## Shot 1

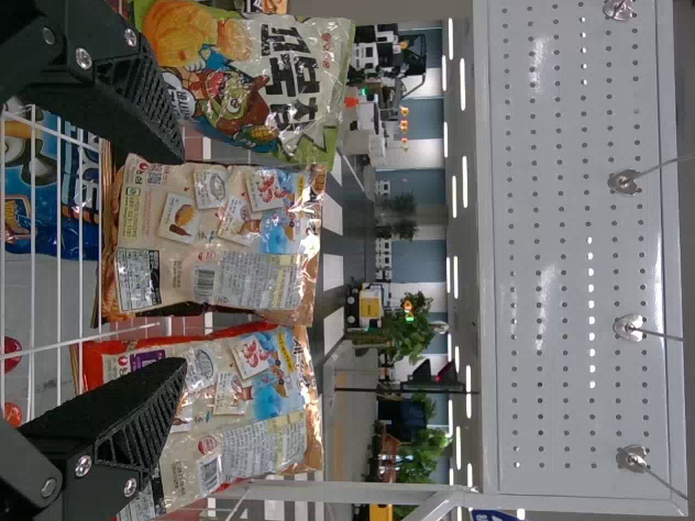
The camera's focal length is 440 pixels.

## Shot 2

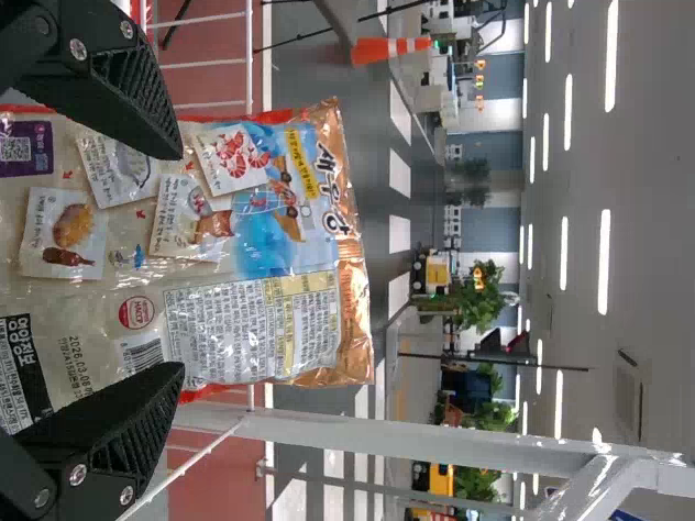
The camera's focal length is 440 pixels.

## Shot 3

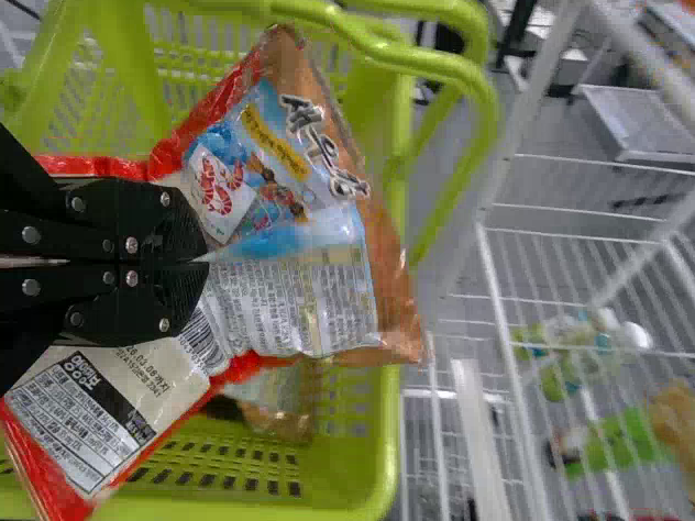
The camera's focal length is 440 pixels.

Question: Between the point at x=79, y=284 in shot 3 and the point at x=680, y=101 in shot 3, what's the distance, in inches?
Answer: 11.4 inches

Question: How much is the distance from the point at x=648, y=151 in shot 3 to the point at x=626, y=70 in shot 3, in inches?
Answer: 27.9 inches

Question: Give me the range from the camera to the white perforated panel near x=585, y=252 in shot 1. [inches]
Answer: 16.8 inches

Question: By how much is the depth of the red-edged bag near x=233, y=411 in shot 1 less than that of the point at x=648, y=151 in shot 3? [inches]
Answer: 52.4 inches

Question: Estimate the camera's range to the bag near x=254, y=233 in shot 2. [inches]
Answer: 8.4 inches

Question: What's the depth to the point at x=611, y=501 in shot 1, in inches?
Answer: 16.5 inches

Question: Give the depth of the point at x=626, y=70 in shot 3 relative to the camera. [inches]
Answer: 85.4 inches

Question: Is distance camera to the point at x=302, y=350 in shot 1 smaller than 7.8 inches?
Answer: No

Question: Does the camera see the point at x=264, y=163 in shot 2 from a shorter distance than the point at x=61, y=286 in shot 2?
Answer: No

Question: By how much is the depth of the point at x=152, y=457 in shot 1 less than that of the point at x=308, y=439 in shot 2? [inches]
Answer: 5.8 inches

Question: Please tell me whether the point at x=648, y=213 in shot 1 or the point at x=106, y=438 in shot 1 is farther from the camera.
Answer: The point at x=648, y=213 in shot 1

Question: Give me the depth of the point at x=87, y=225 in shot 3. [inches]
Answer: 4.5 inches

